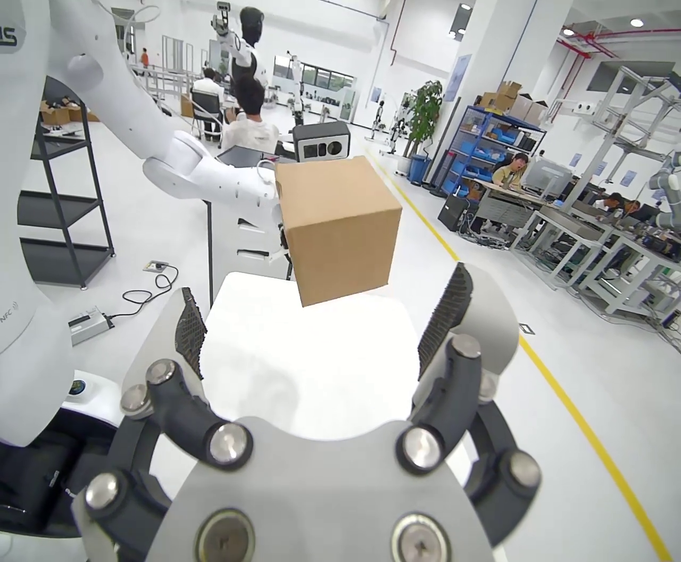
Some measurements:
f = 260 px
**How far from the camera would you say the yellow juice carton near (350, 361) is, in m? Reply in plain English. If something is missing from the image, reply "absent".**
absent

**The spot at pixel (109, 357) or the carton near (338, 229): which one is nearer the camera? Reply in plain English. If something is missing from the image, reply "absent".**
Out of the spot at pixel (109, 357) and the carton near (338, 229), closest to the camera is the carton near (338, 229).

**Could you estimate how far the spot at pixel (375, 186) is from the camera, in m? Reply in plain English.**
The spot at pixel (375, 186) sits 0.19 m from the camera.

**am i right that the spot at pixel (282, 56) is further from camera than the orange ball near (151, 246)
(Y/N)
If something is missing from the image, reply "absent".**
absent

